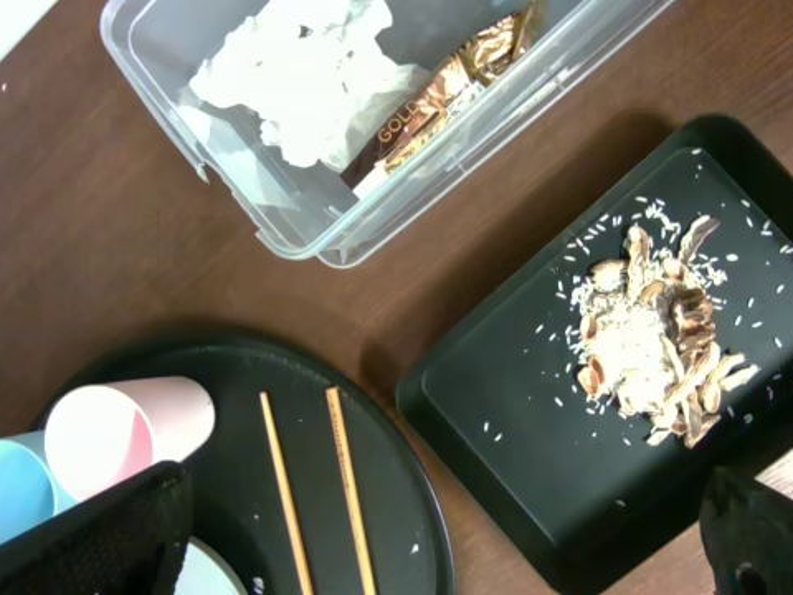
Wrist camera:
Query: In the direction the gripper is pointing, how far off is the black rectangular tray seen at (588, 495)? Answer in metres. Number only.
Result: 0.207
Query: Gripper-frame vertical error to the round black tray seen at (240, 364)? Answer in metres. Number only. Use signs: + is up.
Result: -0.141
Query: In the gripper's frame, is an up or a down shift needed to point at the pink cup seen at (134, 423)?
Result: down
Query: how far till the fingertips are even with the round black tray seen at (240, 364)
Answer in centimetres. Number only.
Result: 26.9
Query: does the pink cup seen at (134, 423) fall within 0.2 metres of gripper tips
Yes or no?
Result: no
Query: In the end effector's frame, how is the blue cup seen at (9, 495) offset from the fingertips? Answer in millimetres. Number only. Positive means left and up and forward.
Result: (304, -209, 205)
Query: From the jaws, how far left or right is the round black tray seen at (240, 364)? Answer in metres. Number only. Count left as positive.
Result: 0.153
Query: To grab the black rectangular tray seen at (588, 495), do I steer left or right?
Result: right
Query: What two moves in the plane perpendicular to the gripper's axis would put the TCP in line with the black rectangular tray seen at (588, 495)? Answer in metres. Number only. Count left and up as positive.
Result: (-0.099, -0.207)
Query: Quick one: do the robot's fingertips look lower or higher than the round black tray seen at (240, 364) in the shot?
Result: lower
